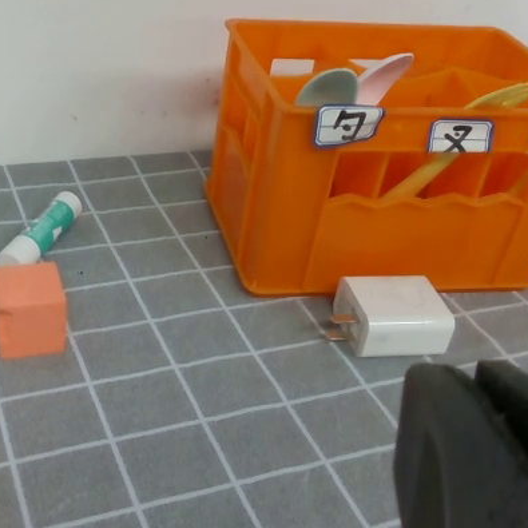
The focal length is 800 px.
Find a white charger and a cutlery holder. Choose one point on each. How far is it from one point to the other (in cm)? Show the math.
White charger: at (386, 314), depth ≈ 46.1 cm
Cutlery holder: at (301, 179), depth ≈ 46.6 cm
Difference in the image plane ≈ 9.1 cm
Depth difference = 46.6 − 46.1 = 0.5 cm
Distance = √(difference in the image plane² + depth difference²) = √(9.1² + 0.5²) = 9.1 cm
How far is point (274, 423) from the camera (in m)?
0.423
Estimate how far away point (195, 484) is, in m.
0.386
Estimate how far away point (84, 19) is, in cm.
59.8
